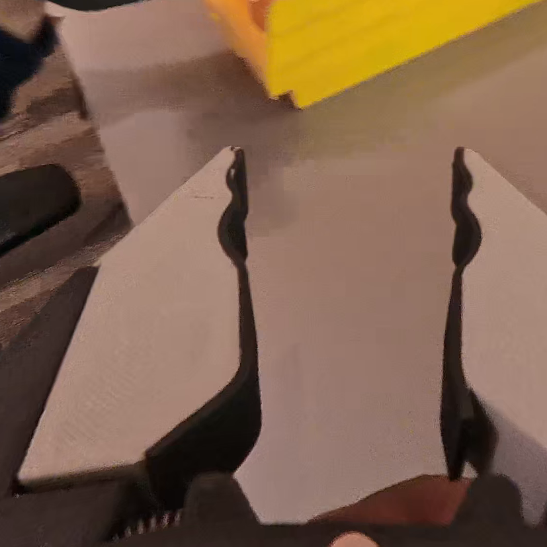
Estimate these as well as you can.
Depth reading at the surface at [173, 523]? A rough figure will do. Spell it out.
Answer:
Three inches
What is the depth value of the yellow box seen at [418, 6]? A rough figure will do. Spell it out.
Answer:
Fourteen inches
Determine the distance from the surface at [293, 490] to the yellow box seen at [418, 6]. A rough figure will do. Spell it out.
Answer:
Thirteen inches
Compute the depth of the surface at [293, 490] in camera coordinates. A rough figure will do. Spell it out.
Answer:
Eleven inches
depth check: the surface at [165, 399] vs the surface at [500, 195], which is farther
Answer:
The surface at [500, 195]
